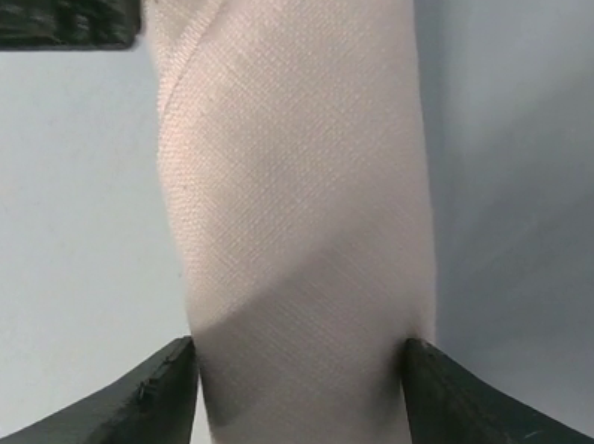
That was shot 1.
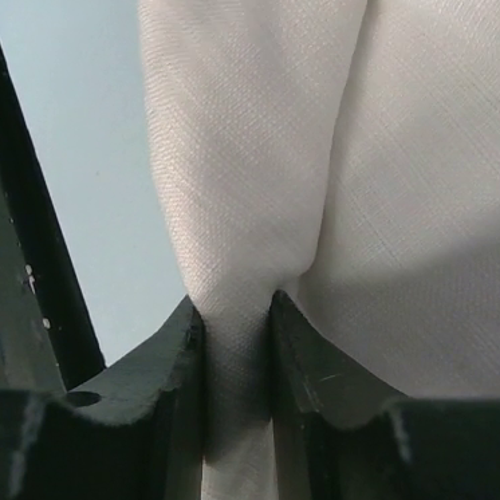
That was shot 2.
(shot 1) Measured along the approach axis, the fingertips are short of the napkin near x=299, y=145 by 16 millimeters.
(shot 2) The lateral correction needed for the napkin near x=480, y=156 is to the right.
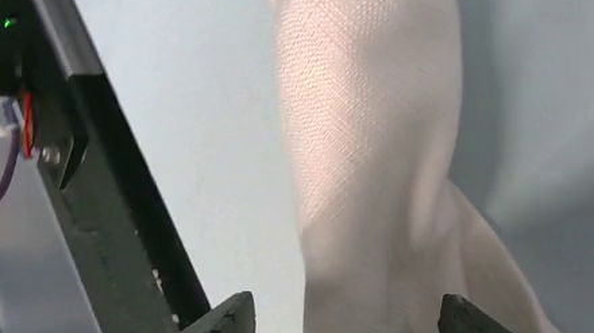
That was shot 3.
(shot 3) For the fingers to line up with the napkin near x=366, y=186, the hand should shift 5 millimeters to the right.
